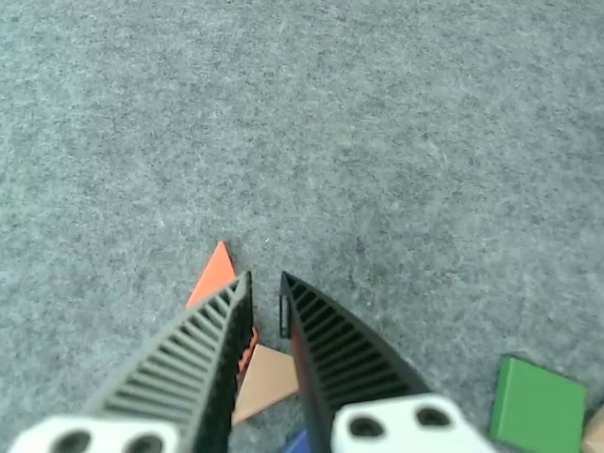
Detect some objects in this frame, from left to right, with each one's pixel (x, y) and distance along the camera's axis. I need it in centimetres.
orange triangular block: [219, 271]; 19.0 cm
orange triangular block: [270, 377]; 17.6 cm
green block: [536, 410]; 18.2 cm

